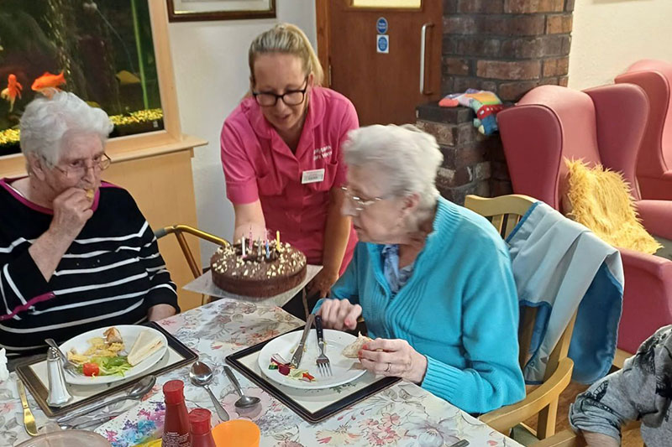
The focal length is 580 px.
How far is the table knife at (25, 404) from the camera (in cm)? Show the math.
Opposite edges: (18, 378), (33, 436)
Real size across the view: about 11.4 cm
Apparent size = sqrt((33 - 18)^2 + (436 - 378)^2) = 60 px
Distance from the camera = focal length * real size / apparent size = 580 * 11.4 / 60 = 110.2 cm
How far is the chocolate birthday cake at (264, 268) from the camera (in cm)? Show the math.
Opposite edges: (209, 267), (306, 271)
Real size across the view: about 25.6 cm
Apparent size = sqrt((306 - 209)^2 + (271 - 267)^2) = 97 px
Distance from the camera = focal length * real size / apparent size = 580 * 25.6 / 97 = 153.1 cm
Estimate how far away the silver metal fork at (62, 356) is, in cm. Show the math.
Opposite edges: (46, 338), (75, 373)
Real size across the view: about 9.8 cm
Apparent size = sqrt((75 - 46)^2 + (373 - 338)^2) = 45 px
Distance from the camera = focal length * real size / apparent size = 580 * 9.8 / 45 = 126.3 cm
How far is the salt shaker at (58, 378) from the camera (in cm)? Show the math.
Opposite edges: (56, 349), (58, 406)
Real size across the view: about 11.4 cm
Apparent size = sqrt((58 - 56)^2 + (406 - 349)^2) = 57 px
Distance from the camera = focal length * real size / apparent size = 580 * 11.4 / 57 = 116.0 cm
